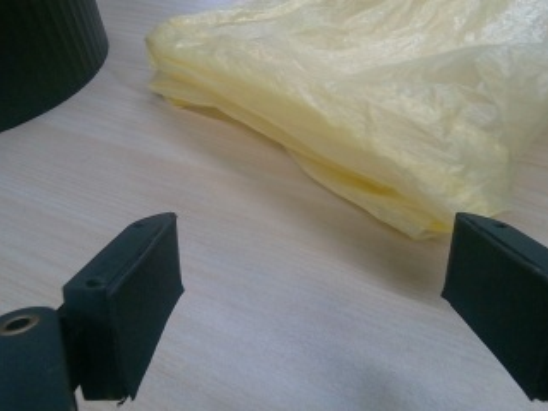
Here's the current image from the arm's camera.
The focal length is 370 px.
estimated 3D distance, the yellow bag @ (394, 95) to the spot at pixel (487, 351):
0.118 metres.
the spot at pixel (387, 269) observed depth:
0.163 metres.
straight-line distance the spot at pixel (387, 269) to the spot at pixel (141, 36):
0.264 metres.
